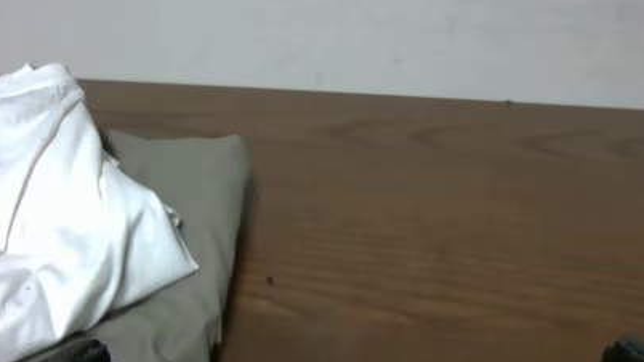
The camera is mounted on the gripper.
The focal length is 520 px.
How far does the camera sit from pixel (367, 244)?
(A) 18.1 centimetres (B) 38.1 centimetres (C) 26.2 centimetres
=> (B) 38.1 centimetres
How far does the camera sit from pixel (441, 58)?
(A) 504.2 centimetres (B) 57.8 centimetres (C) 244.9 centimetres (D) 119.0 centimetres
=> (B) 57.8 centimetres
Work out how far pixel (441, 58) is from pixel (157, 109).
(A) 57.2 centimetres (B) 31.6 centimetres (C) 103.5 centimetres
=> (B) 31.6 centimetres
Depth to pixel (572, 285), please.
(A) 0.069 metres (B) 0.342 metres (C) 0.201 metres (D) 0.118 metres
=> (B) 0.342 metres
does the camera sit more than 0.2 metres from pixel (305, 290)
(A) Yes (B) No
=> (A) Yes
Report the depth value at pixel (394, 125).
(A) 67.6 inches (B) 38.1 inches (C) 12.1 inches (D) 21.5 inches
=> (D) 21.5 inches
